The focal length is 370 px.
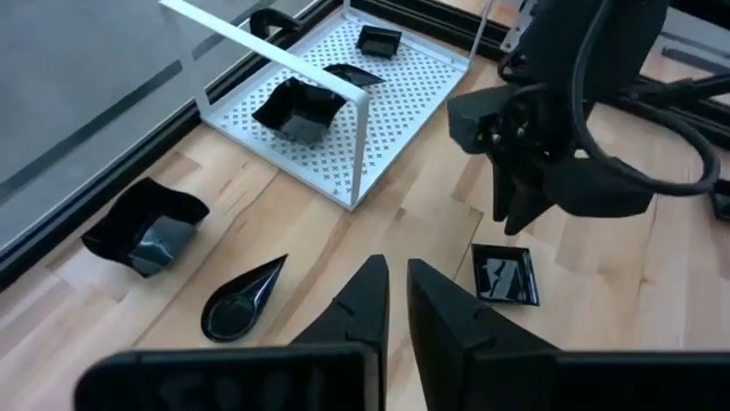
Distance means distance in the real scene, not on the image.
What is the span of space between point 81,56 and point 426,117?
208.4cm

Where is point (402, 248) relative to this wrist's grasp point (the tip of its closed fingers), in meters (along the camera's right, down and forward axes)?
(0.026, 0.022, 0.281)

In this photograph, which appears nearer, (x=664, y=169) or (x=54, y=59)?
(x=664, y=169)

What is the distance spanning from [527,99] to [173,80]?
1890 mm

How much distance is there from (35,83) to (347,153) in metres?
2.004

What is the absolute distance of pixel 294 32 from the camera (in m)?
0.552

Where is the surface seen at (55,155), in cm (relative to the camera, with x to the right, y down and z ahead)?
(-125.6, -21.3, 146.7)

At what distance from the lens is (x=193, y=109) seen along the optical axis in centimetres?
45.1

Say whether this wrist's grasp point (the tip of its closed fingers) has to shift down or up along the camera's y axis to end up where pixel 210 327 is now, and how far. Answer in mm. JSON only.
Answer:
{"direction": "down", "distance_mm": 86}

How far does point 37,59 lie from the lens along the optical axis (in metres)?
1.764

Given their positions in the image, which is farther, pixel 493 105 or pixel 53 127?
pixel 53 127

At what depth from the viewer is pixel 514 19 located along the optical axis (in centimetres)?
63.0

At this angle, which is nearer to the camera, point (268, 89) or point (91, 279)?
point (91, 279)

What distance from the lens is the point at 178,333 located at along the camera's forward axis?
32.9 centimetres

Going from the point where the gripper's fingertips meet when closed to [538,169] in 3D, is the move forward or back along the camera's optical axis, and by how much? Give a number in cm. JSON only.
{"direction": "forward", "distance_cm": 17.4}

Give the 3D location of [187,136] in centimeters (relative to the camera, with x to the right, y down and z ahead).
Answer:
(-22.1, -8.9, 45.0)

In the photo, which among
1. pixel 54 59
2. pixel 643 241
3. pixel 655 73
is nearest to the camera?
pixel 643 241

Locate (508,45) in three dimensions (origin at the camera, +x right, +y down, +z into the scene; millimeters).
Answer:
(217, -254, 570)

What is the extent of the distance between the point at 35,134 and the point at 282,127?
1682 mm

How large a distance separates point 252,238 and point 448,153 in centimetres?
25.6

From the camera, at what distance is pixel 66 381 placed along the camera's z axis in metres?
0.303

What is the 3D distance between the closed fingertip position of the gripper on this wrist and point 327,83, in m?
0.218

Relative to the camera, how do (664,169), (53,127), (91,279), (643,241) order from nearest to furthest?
(91,279), (643,241), (664,169), (53,127)

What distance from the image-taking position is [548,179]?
26.5 cm

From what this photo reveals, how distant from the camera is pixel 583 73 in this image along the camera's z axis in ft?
0.652

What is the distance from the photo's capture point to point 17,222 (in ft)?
4.261

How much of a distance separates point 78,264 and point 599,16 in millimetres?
459
